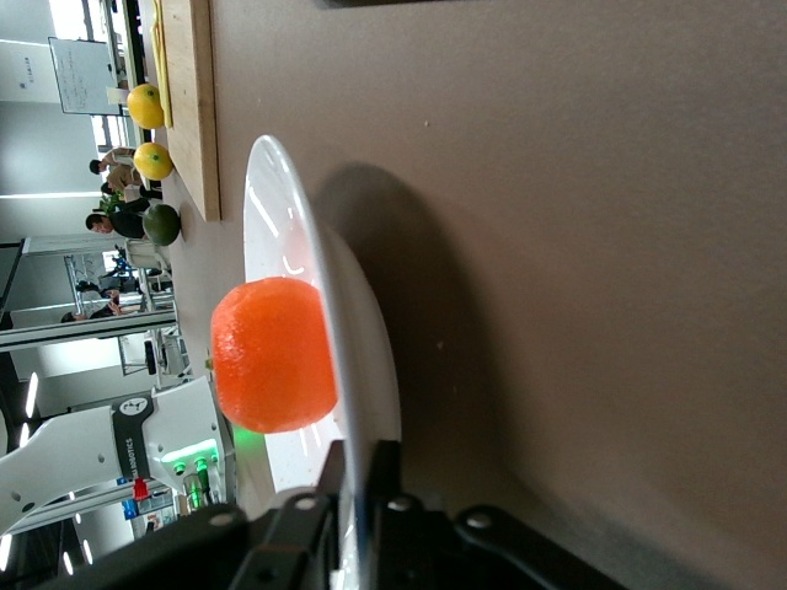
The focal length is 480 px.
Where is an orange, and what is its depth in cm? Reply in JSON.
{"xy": [268, 337], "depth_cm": 18.0}
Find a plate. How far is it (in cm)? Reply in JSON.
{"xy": [285, 242], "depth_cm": 24.5}
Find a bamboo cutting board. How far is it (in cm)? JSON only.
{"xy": [203, 177], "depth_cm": 50.2}
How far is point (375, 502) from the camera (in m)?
0.119
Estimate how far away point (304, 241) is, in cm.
22.7
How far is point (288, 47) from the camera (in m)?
0.269
